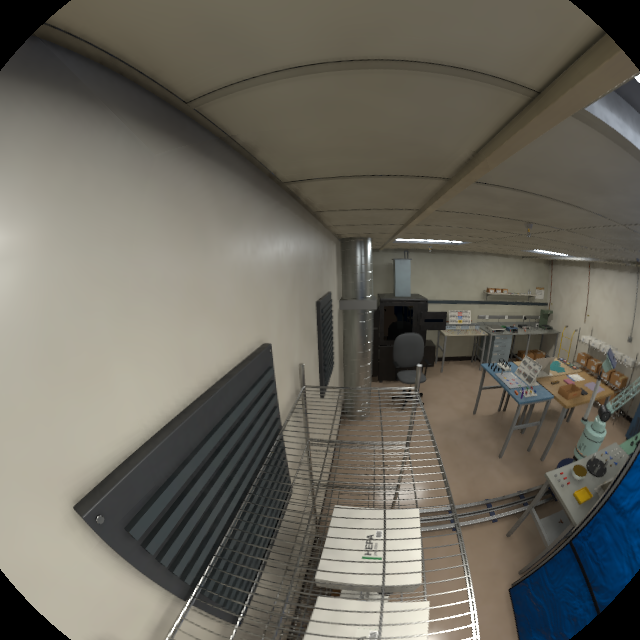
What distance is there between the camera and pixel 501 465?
204.4 cm

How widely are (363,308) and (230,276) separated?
8.542ft

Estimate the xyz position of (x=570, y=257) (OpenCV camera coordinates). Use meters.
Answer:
(4.655, -1.161, 2.713)

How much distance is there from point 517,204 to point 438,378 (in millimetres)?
4350

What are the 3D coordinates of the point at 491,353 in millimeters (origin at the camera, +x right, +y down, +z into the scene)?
(3809, 744, 4472)

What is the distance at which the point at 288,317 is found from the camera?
1.061m

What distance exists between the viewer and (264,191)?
0.757 meters

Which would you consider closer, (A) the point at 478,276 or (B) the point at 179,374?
(B) the point at 179,374

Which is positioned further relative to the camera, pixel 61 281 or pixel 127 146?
pixel 127 146

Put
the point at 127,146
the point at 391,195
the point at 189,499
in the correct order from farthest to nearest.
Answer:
1. the point at 391,195
2. the point at 189,499
3. the point at 127,146

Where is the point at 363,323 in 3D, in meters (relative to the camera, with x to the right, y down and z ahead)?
(0.567, 0.046, 3.154)

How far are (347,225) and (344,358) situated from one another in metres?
1.961

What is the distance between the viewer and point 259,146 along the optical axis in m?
0.541

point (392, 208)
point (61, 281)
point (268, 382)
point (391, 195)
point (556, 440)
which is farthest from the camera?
point (556, 440)

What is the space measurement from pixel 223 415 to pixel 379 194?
3.711 feet

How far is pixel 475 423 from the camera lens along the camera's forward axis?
2.972 m

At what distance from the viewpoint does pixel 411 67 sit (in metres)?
0.226

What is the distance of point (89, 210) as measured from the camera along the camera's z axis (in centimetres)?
19.1

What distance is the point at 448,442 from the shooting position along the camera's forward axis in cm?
271.4

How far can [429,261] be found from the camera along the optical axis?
4.948 metres

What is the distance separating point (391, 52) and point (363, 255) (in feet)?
9.278

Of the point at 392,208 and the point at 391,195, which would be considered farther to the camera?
the point at 392,208

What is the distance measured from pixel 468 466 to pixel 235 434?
3027mm
